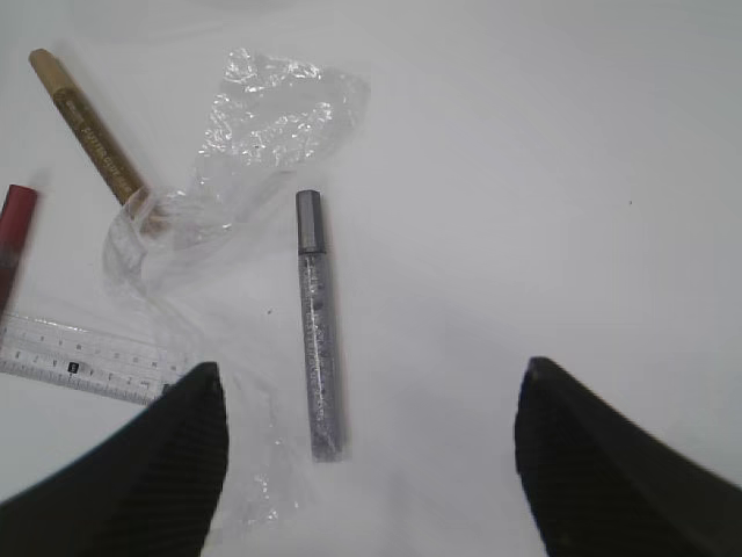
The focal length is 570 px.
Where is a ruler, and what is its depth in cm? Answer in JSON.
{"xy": [81, 360], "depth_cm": 29.0}
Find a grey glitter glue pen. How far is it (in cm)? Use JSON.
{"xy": [314, 313], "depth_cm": 27.0}
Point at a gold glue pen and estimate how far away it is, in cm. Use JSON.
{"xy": [87, 122], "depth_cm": 30.6}
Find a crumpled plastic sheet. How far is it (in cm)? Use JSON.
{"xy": [249, 139], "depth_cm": 30.4}
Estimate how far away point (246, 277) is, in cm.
29.1
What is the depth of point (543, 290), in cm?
26.8
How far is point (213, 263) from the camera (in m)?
0.295
